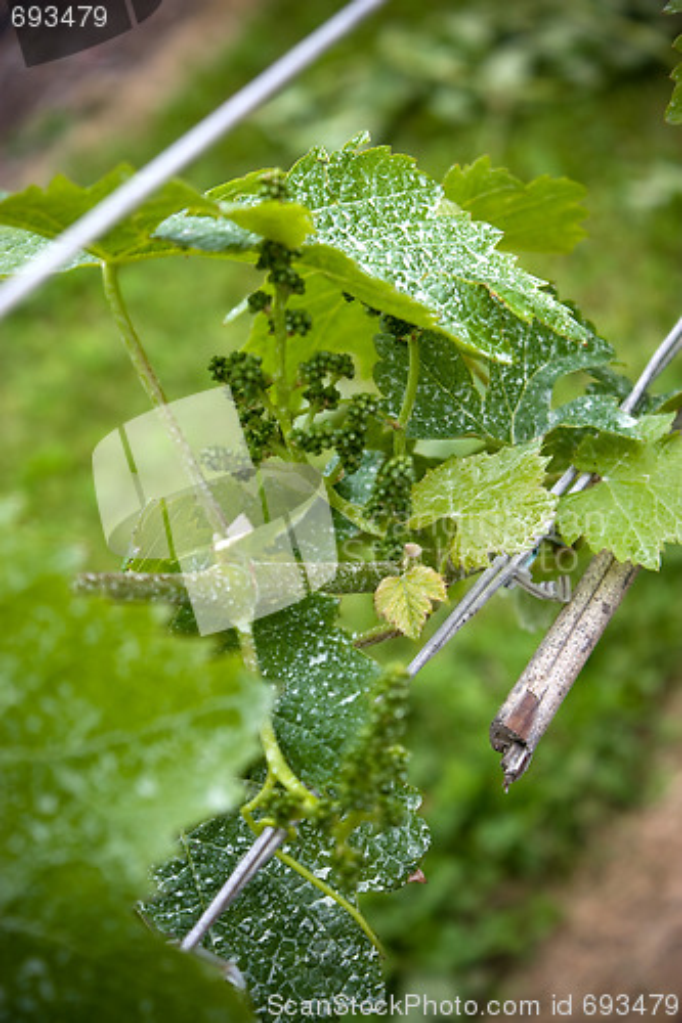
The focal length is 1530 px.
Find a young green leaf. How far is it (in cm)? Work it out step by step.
Pixel: (486, 502)
Edges: (412, 516), (547, 492)
Apparent size = √((547 − 412)² + (516 − 492)²) = 137 px
Physical size ≈ 4.0 cm
Depth = focal length × physical size / apparent size = 1530 × 4.0 / 137 = 44.7 cm
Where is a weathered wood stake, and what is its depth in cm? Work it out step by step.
Pixel: (558, 663)
Edges: (504, 786), (617, 561)
Apparent size = √((617 − 504)² + (786 − 561)²) = 252 px
Physical size ≈ 7.6 cm
Depth = focal length × physical size / apparent size = 1530 × 7.6 / 252 = 46.1 cm
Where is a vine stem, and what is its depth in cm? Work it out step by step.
Pixel: (181, 582)
Edges: (74, 586), (459, 573)
Apparent size = √((459 − 74)² + (586 − 573)²) = 385 px
Physical size ≈ 10.8 cm
Depth = focal length × physical size / apparent size = 1530 × 10.8 / 385 = 42.9 cm
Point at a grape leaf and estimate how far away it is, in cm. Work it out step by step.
Pixel: (400, 248)
Edges: (224, 187), (588, 334)
Apparent size = √((588 − 224)² + (334 − 187)²) = 393 px
Physical size ≈ 11.1 cm
Depth = focal length × physical size / apparent size = 1530 × 11.1 / 393 = 43.2 cm
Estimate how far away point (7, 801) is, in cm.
34.7
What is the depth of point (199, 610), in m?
0.435
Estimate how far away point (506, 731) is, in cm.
43.9
